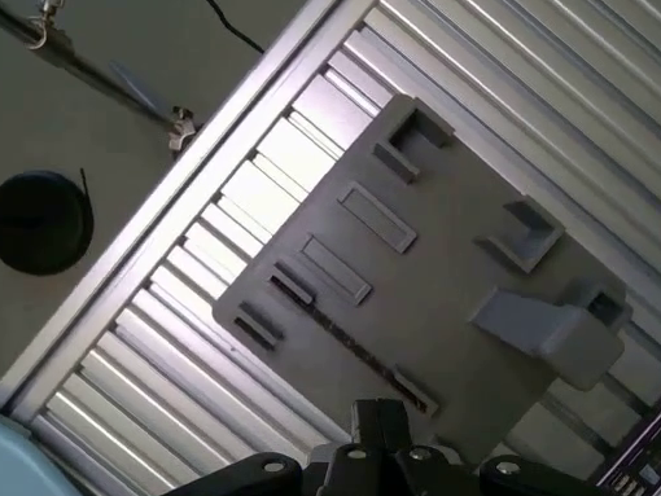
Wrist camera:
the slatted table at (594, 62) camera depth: 14.2 in
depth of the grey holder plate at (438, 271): 13.9 in
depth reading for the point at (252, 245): 14.3 in
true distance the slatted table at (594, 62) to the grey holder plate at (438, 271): 7.3 in
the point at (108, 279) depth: 14.3 in
